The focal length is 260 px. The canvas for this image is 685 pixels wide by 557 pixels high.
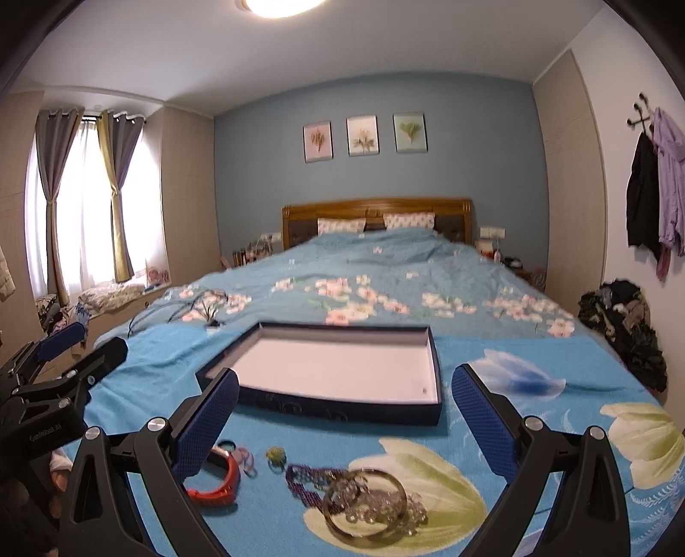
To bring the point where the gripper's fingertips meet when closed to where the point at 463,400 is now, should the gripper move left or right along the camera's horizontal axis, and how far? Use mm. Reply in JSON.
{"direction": "right", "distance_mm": 47}

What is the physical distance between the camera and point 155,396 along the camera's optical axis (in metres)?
0.279

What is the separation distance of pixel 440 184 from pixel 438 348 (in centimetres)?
217.5

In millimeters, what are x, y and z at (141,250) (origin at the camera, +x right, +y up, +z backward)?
(-2094, 484, -2088)

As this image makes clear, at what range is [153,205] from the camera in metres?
2.006

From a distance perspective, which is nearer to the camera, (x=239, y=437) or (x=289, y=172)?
(x=239, y=437)

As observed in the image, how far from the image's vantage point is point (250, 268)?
152.7 centimetres

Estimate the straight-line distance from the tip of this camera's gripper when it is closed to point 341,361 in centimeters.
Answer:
25.2

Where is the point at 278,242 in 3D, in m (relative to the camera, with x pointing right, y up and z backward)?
(-0.686, 0.575, -2.676)

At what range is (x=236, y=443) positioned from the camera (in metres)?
0.222

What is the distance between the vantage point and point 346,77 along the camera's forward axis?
6.484 feet

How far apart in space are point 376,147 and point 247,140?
1.460 m

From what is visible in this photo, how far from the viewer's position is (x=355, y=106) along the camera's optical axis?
6.781ft

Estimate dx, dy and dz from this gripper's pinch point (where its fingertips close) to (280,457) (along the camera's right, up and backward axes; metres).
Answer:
(-0.059, -0.109, -0.072)

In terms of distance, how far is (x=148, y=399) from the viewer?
10.66 inches

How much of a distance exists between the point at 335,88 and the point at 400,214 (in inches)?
59.59

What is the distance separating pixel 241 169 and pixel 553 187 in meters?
3.243

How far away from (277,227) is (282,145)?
2.954 feet

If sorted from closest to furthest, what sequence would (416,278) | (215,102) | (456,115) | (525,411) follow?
(525,411) → (416,278) → (456,115) → (215,102)

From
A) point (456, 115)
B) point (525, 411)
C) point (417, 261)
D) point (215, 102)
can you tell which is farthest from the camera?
point (215, 102)

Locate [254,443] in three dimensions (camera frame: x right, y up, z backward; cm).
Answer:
(-9.0, -14.8, -22.4)

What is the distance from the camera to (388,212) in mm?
2228

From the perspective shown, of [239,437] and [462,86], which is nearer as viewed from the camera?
[239,437]

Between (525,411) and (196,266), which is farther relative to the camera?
(196,266)

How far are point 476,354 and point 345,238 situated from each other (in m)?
1.832

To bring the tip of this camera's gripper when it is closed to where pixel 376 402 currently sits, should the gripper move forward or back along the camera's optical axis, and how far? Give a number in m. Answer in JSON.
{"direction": "forward", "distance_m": 0.110}

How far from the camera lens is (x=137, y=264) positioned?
2.072 meters
